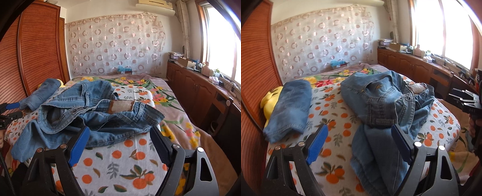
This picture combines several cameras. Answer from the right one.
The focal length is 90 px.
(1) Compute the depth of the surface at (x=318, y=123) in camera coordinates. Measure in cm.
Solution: 22.7 centimeters
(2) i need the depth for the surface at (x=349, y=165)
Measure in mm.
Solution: 151 millimeters
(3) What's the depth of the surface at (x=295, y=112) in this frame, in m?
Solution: 0.200 meters
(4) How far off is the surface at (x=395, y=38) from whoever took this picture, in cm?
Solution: 163.3 centimeters
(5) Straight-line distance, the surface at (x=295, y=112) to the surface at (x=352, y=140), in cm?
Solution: 16.3 centimeters
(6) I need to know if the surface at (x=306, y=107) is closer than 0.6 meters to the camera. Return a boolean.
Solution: true
